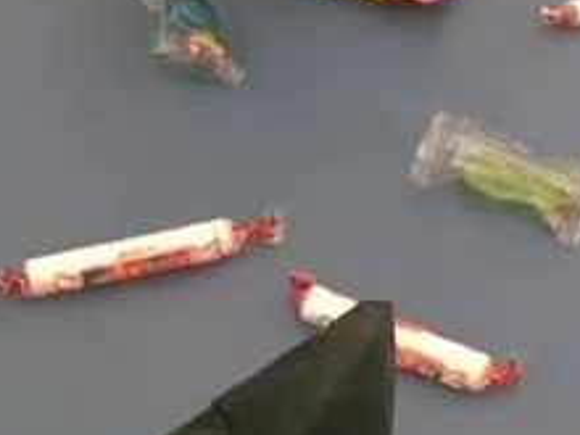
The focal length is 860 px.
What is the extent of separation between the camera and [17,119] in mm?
337

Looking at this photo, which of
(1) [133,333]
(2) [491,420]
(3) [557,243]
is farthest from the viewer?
(3) [557,243]

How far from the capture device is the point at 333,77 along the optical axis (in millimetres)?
355

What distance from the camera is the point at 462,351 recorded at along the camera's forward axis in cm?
26.9

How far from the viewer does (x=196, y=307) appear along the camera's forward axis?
0.289 metres

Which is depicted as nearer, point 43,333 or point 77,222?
point 43,333

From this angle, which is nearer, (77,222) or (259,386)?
(259,386)

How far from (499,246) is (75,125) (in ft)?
0.528

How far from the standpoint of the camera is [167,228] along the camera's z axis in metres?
0.308

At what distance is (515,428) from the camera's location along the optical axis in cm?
26.2

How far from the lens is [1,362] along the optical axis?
27.8 cm

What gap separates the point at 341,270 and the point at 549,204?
8.3 cm

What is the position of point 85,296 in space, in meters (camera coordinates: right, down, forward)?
(-0.061, 0.025, 0.292)

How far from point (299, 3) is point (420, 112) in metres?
0.079

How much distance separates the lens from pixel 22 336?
283 mm

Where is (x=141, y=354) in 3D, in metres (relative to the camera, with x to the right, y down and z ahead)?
(-0.043, 0.042, 0.279)

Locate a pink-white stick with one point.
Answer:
(402, 346)

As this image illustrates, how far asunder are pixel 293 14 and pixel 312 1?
12 millimetres
